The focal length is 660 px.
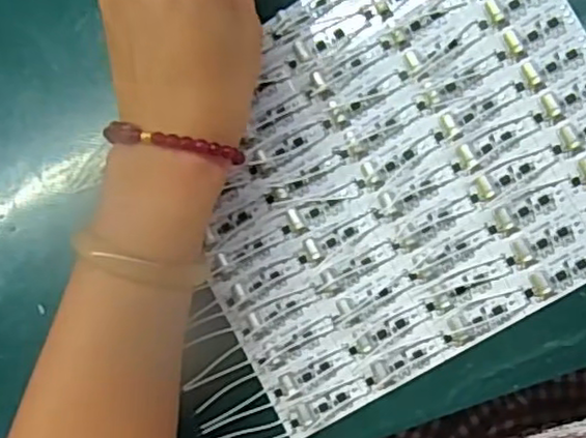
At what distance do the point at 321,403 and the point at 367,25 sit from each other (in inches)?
7.74

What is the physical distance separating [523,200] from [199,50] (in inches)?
6.42

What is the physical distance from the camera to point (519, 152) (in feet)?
1.03

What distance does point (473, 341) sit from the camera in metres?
0.32

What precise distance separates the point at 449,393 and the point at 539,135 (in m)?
0.14

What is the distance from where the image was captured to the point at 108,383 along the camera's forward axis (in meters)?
0.32

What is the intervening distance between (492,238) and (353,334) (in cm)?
8.7

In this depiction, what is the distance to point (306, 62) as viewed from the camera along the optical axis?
350 millimetres

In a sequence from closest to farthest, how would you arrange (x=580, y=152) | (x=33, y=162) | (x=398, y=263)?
(x=580, y=152)
(x=398, y=263)
(x=33, y=162)

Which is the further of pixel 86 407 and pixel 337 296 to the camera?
pixel 337 296

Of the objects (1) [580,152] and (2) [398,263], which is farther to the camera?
(2) [398,263]

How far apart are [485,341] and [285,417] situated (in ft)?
0.37

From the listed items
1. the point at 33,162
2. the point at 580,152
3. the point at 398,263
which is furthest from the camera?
the point at 33,162

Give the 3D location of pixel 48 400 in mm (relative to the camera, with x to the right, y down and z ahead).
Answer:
(-103, 80, 313)

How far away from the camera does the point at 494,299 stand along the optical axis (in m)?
0.32

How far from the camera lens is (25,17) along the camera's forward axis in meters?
0.42

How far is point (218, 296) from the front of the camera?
14.40 inches

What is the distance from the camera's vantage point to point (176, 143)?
1.009 feet

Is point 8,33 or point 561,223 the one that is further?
point 8,33

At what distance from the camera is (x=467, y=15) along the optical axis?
32.3 centimetres

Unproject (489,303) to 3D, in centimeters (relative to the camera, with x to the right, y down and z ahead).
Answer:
(9.8, 4.2, 31.6)

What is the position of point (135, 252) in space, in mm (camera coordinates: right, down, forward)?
(-67, 16, 315)

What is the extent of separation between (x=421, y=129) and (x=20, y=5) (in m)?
0.24
